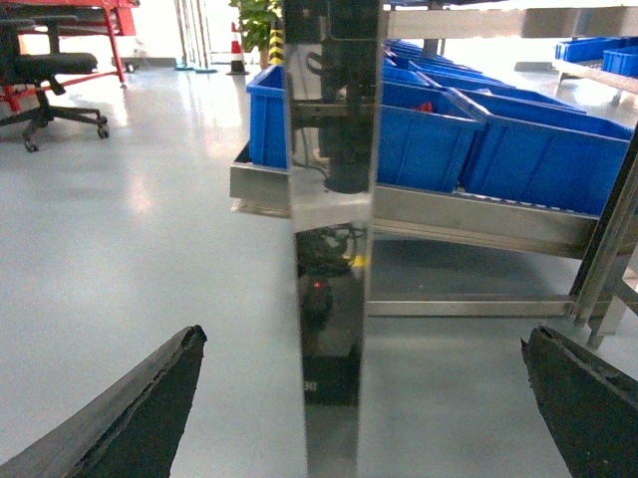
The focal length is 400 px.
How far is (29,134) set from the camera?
81.78 inches

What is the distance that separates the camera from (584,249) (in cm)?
89.2

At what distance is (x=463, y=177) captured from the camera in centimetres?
89.4

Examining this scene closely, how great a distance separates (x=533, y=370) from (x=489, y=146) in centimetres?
81.6

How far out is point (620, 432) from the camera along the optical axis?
0.07 m

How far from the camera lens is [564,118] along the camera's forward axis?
110.3 centimetres

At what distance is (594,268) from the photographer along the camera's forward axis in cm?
83.8

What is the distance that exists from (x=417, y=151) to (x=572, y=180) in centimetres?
36.1

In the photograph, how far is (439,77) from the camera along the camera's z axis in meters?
1.42

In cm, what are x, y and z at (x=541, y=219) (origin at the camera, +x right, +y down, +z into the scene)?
(47.0, -5.8, 85.3)

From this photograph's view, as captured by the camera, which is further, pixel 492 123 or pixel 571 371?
pixel 492 123

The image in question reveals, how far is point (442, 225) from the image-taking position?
86.1cm

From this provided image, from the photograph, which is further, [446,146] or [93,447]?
[446,146]

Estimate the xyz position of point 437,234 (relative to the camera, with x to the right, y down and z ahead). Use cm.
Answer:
(24.9, -2.7, 87.5)

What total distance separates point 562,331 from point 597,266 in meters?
0.19

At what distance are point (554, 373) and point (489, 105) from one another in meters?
1.17

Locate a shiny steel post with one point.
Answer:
(334,199)

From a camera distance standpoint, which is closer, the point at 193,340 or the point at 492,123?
the point at 193,340
